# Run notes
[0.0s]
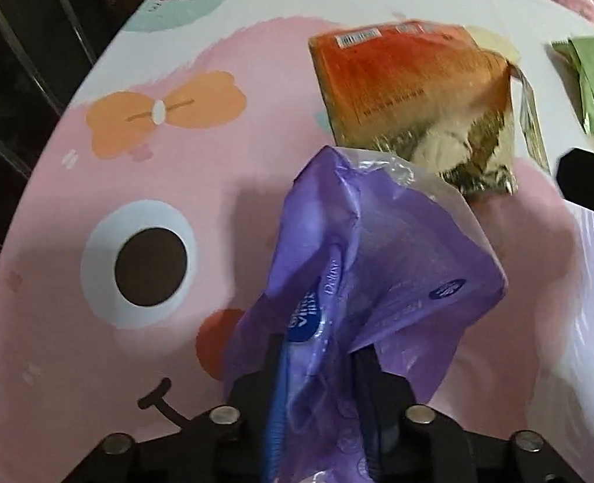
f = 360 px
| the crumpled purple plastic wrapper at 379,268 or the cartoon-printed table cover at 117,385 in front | crumpled purple plastic wrapper |
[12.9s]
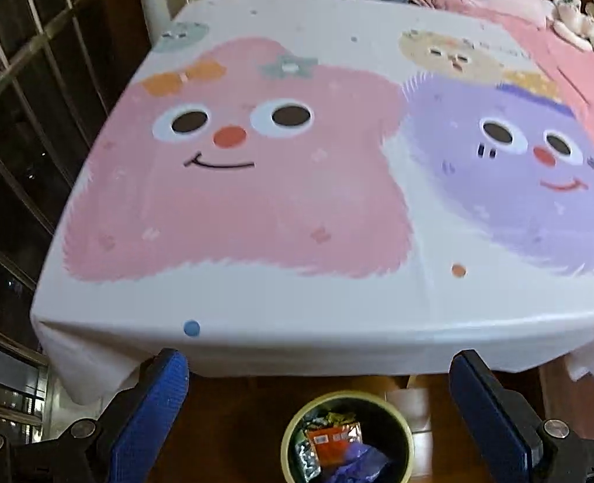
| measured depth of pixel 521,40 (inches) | 34.6 |
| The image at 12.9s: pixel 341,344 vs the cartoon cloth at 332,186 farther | cartoon cloth at 332,186 |
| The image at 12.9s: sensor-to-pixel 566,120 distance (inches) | 16.7 |
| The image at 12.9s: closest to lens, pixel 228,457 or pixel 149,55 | pixel 149,55 |
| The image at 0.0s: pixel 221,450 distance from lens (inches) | 2.6 |
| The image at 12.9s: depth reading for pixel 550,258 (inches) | 11.6 |
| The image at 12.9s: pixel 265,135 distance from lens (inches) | 14.9 |
